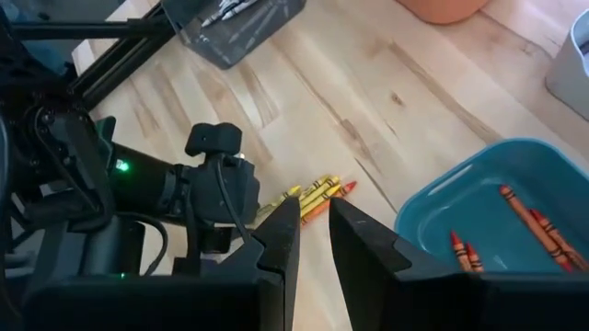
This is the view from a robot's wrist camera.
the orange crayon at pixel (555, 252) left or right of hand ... right
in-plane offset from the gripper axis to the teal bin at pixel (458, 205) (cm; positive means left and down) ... -16.4, 9.5
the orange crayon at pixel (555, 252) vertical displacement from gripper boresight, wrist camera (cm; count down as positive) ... 11.6
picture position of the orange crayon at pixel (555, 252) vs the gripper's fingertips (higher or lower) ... lower
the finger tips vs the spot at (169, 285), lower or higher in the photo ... higher
